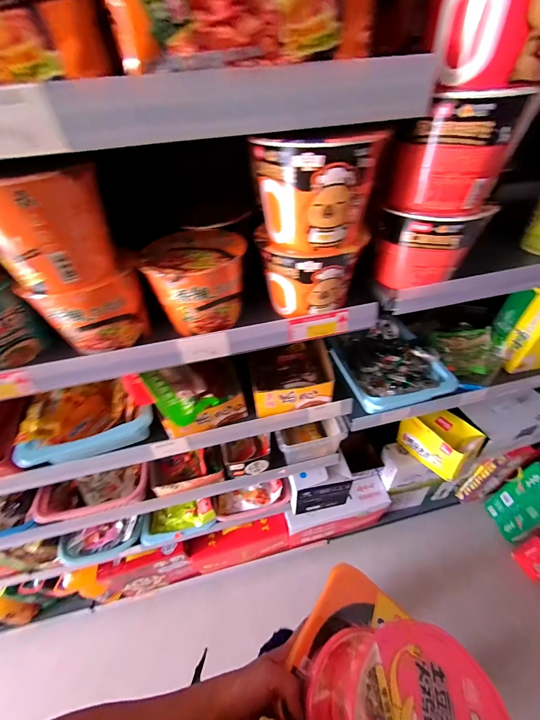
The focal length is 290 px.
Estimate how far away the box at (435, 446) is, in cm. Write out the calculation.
Endpoints: (401, 420), (468, 470)
Physical span ≈ 25.7 cm
Span in pixels = √((468 − 401)² + (470 − 420)²) = 84 px
Distance = focal length × physical span / span in pixels = 290 × 25.7 / 84 = 88.7 cm
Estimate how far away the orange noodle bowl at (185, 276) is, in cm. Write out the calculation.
Endpoints: (137, 266), (243, 266)
Physical span ≈ 14.5 cm
Span in pixels = 243 − 137 = 106 px
Distance = focal length × physical span / span in pixels = 290 × 14.5 / 106 = 39.7 cm
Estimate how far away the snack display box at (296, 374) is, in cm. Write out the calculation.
Endpoints: (252, 386), (333, 369)
Physical span ≈ 16.8 cm
Span in pixels = √((333 − 252)² + (386 − 369)²) = 83 px
Distance = focal length × physical span / span in pixels = 290 × 16.8 / 83 = 58.7 cm
